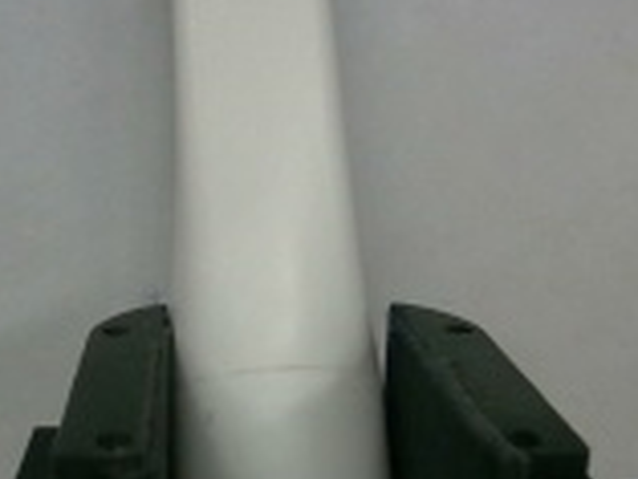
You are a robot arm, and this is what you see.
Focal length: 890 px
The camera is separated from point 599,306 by 12.8cm.
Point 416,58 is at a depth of 13.6cm.
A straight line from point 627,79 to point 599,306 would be 3.7cm long.
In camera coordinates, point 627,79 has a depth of 14.1cm.
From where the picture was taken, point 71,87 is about 12.5cm away.
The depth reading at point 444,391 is 8.0cm.
